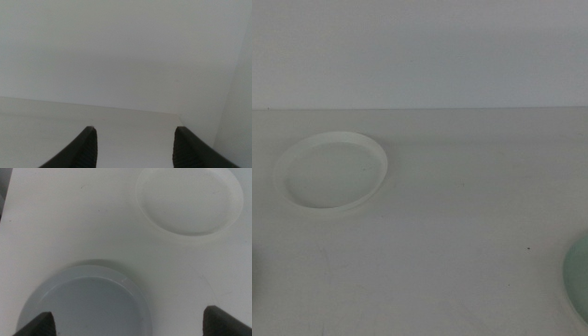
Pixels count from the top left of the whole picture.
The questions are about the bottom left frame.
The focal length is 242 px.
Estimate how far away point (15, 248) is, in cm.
40.7
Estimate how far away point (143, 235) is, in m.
0.413
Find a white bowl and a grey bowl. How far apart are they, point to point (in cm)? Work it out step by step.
White bowl: pixel (191, 200), depth ≈ 44.5 cm
Grey bowl: pixel (88, 312), depth ≈ 35.4 cm
Difference in the image plane ≈ 25.7 cm
Depth difference = 44.5 − 35.4 = 9.1 cm
Straight-line distance = √(difference in the image plane² + depth difference²) = √(25.7² + 9.1²) = 27.3 cm
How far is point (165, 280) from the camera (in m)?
0.376
